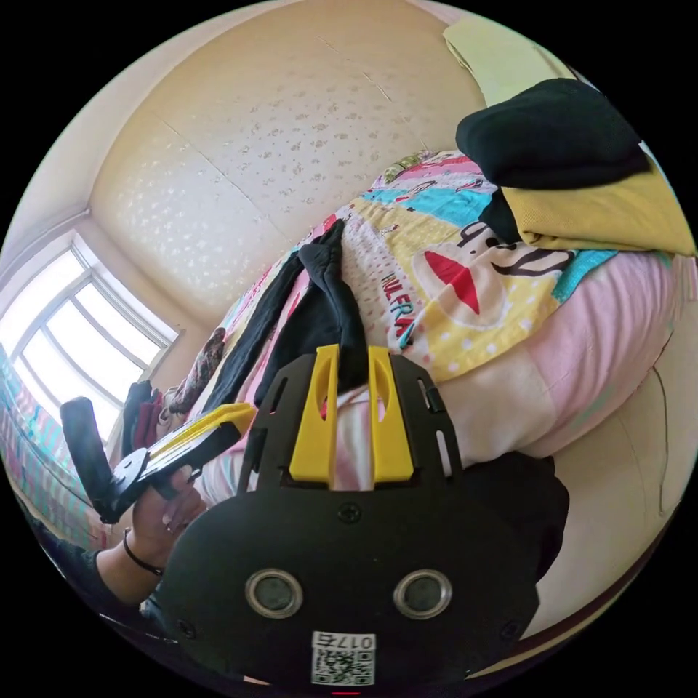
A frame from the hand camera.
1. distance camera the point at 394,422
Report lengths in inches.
2.9 inches
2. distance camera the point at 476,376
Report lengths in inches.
4.8 inches
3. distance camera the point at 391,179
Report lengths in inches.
38.6 inches
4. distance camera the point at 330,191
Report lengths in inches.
49.9 inches
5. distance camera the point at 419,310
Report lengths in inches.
7.3 inches
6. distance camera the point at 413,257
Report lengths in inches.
10.1 inches
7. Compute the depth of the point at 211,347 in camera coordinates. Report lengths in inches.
27.5 inches
